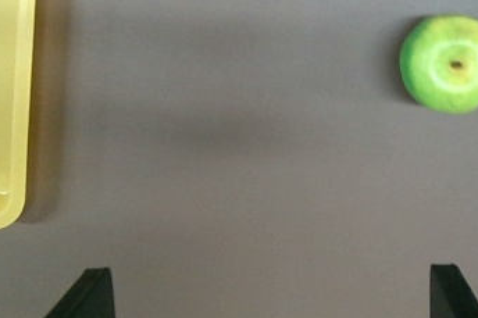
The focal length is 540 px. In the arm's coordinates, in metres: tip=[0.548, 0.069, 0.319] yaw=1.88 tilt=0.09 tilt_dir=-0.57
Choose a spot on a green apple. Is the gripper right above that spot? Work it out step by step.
Green apple: pixel (450, 56)
Spot straight below the gripper: (315, 85)
Error right in the image ≈ 0.105 m
Error up in the image ≈ 0.034 m
Image right, in the arm's axes = (cos(yaw), sin(yaw)) = (cos(1.88), sin(1.88)) = (-0.304, 0.953)
Image up, in the arm's axes = (-sin(yaw), cos(yaw)) = (-0.953, -0.304)
Move = error right · image right + error up · image up = 0.105 · (-0.304, 0.953) + 0.034 · (-0.953, -0.304) = (-0.064, 0.090) m
New position = tip + move = (0.548, 0.069) + (-0.064, 0.090) = (0.484, 0.159) m
Distance to move = √((-0.064)² + 0.090²) = 0.110 m
Lined up (within 0.02 m)? 0.110 ≥ 0.02, so no
